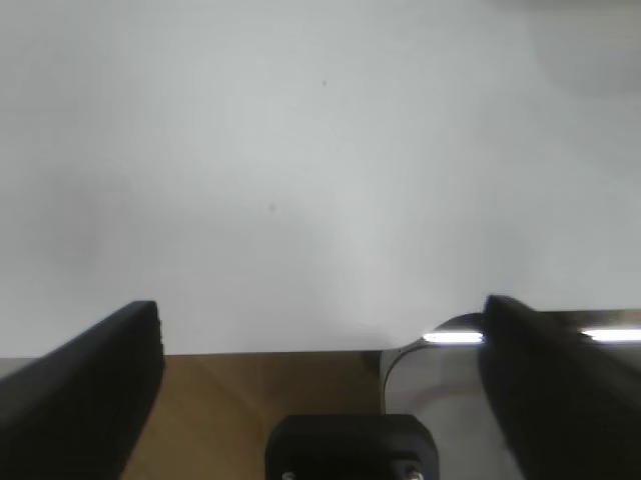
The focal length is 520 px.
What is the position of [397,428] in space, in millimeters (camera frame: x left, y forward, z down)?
(-40, 298, 116)

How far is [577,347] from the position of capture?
93 millimetres

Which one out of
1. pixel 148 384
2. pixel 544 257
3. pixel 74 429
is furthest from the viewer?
pixel 544 257

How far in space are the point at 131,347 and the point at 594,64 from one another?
1.061 ft

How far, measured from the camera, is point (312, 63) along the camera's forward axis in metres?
0.324

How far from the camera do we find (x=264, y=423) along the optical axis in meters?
0.337

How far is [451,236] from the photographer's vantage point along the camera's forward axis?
32.0 centimetres

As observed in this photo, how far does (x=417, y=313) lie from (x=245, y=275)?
0.108 meters

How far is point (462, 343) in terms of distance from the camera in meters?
0.321

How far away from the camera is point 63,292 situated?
1.065ft

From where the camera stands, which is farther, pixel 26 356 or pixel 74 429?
pixel 26 356

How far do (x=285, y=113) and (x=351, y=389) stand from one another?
0.592ft

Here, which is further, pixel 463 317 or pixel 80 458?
pixel 463 317

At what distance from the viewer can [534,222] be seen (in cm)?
32.0

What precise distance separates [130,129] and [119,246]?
73mm

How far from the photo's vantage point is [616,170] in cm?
32.0

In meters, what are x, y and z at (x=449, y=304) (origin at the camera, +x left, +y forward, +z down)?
(-0.075, 0.320, 0.048)

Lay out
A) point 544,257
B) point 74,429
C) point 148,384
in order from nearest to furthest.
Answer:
point 74,429 < point 148,384 < point 544,257

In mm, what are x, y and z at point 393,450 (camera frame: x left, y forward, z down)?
(-36, 286, 124)

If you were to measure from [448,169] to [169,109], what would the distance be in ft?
0.581

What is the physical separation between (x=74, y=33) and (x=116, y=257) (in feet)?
0.468

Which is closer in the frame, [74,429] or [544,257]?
[74,429]

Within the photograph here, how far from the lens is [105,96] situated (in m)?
0.324
